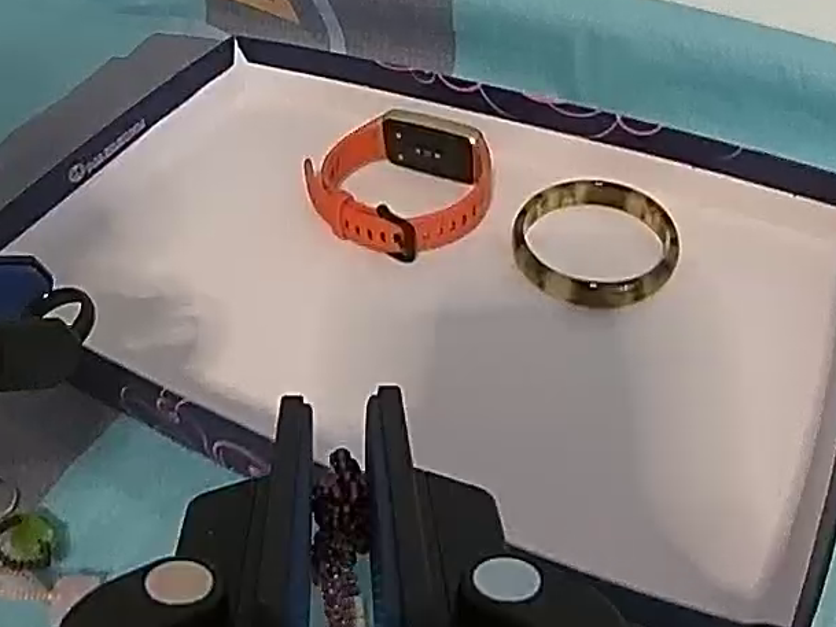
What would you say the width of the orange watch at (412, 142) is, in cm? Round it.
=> 7 centimetres.
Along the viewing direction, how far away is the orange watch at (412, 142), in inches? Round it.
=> 13 inches.
